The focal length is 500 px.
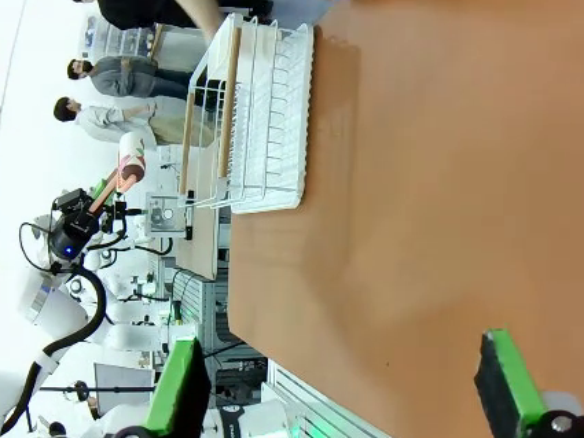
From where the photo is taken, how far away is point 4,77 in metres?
3.033

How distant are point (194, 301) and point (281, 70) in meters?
1.455

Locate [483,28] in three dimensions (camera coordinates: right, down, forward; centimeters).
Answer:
(18.7, -19.3, 44.6)

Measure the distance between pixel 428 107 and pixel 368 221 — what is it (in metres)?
0.177

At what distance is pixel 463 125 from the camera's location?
0.470 m

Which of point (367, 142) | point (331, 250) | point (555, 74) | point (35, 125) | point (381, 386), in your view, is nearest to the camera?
point (555, 74)

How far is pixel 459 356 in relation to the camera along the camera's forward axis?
44.2 centimetres

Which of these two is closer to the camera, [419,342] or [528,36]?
[528,36]

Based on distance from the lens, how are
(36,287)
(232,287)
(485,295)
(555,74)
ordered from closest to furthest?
(555,74) < (485,295) < (36,287) < (232,287)

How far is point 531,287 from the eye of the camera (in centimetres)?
36.6

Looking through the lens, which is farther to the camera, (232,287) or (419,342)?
(232,287)

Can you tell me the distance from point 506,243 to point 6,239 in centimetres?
335.1

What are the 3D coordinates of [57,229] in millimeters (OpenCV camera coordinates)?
(-468, 20, 916)

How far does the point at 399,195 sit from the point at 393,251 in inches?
2.64

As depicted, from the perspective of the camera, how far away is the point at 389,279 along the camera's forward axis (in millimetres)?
579

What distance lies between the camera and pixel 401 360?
53.8 centimetres

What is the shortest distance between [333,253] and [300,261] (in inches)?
5.60

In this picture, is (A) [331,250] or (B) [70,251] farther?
(B) [70,251]

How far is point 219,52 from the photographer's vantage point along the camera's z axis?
78.8cm

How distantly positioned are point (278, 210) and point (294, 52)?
1.104ft

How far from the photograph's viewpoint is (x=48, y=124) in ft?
10.286

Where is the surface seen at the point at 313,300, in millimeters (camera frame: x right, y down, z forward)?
(34, 130, 792)

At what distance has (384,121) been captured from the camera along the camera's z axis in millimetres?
627
